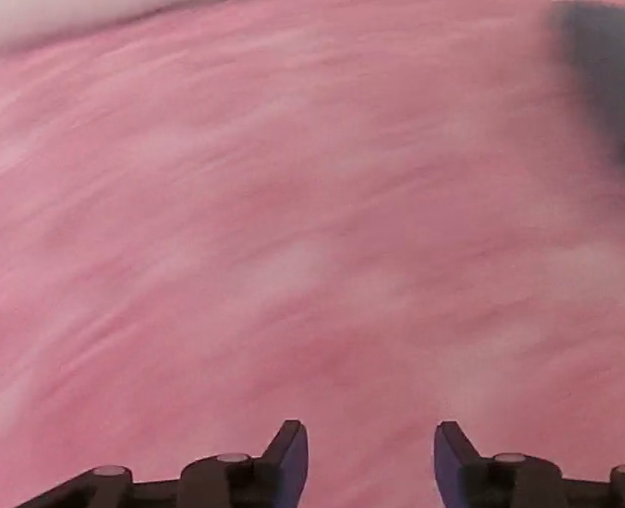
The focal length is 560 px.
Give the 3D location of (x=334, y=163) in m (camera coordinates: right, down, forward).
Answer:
(0.014, -0.060, 0.375)

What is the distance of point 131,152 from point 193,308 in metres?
0.183

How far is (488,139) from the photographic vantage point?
363 millimetres

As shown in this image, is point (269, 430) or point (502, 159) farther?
point (502, 159)

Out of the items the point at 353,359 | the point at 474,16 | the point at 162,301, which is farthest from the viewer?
the point at 474,16

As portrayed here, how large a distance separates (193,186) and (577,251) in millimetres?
253

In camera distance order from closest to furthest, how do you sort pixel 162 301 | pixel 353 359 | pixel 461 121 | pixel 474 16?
pixel 353 359
pixel 162 301
pixel 461 121
pixel 474 16

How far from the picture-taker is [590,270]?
28.1 cm

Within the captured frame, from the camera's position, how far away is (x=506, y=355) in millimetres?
258

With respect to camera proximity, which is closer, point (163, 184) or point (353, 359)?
point (353, 359)

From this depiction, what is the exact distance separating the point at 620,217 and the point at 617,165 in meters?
0.048

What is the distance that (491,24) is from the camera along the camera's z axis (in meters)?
0.463

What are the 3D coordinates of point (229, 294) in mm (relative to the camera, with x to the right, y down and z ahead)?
(-47, 22, 318)

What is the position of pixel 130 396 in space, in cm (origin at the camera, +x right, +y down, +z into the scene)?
(-9.8, 7.3, 28.4)

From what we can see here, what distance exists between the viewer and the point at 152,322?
0.315 metres

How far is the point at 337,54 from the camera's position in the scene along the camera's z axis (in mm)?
469

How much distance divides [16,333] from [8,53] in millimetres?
487

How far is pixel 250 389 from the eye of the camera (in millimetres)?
273

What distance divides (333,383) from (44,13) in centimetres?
58.6

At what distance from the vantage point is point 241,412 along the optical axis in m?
0.265

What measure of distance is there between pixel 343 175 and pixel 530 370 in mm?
177

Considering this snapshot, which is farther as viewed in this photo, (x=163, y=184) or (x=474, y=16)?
(x=474, y=16)

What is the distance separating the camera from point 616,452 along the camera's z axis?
21.1cm
